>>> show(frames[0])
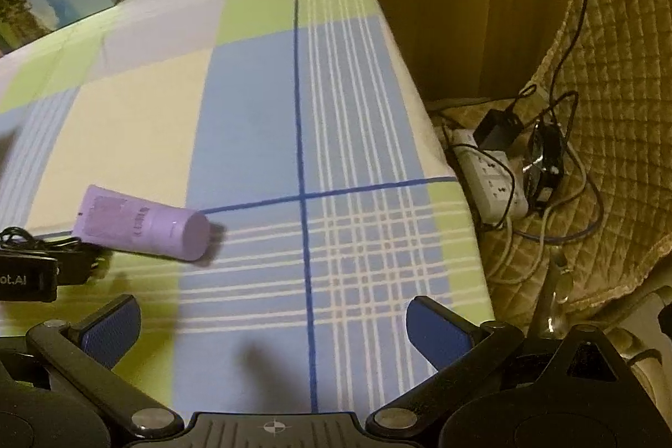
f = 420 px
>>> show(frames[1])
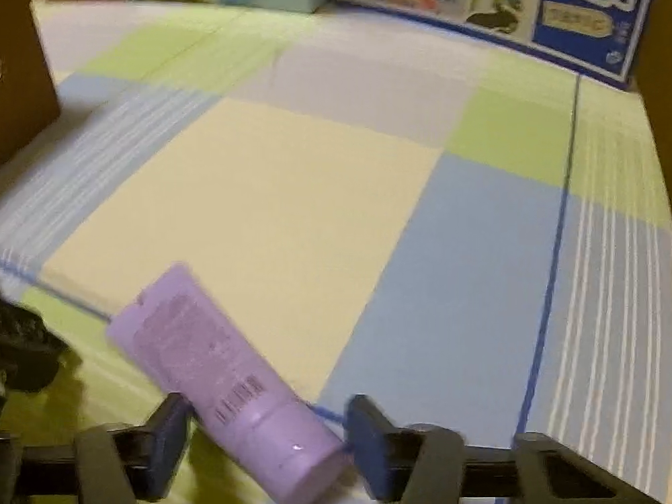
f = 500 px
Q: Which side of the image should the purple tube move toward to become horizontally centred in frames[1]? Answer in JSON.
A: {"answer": "right"}
